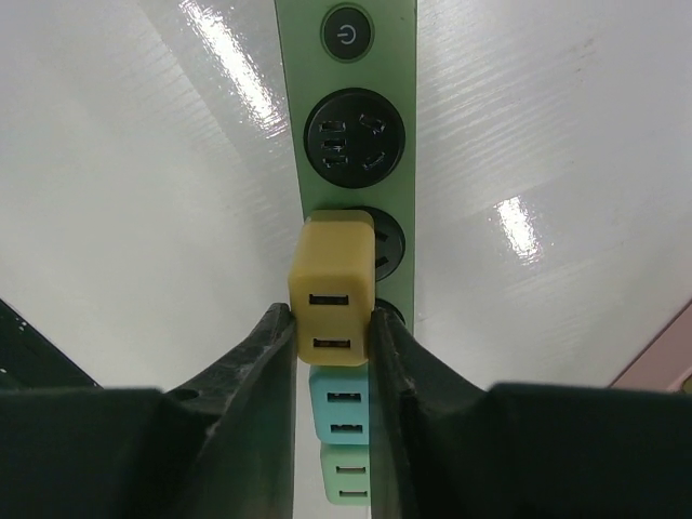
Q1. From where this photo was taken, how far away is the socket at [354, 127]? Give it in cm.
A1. 15.0

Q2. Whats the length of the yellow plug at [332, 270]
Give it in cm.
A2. 5.6

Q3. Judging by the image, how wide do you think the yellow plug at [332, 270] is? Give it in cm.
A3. 2.6

